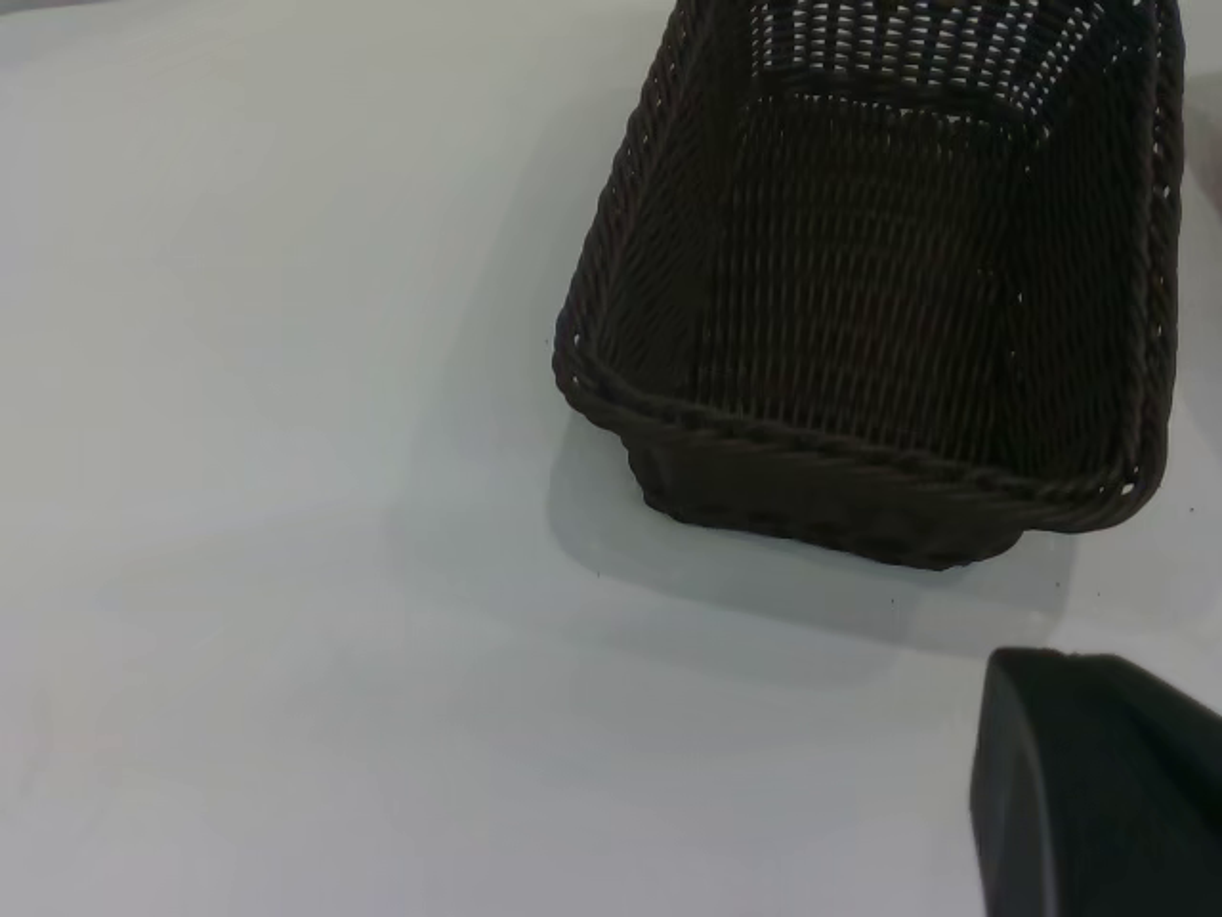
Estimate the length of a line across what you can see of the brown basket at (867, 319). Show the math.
Actual span ≈ 22.6 cm
Edges: (573, 284), (1175, 284)
Span in pixels = 1175 − 573 = 602 px
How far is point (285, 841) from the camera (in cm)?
45.7
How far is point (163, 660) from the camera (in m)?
0.49
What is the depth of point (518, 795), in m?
0.46
